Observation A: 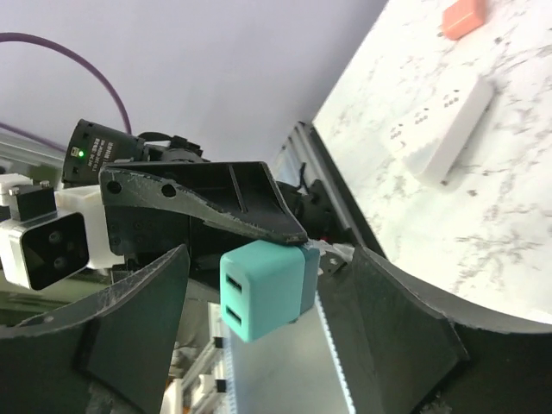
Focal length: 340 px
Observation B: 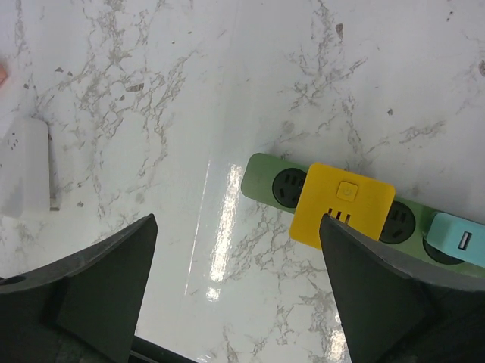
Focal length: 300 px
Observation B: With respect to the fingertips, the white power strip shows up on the left side of the frame.
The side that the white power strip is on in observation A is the right.
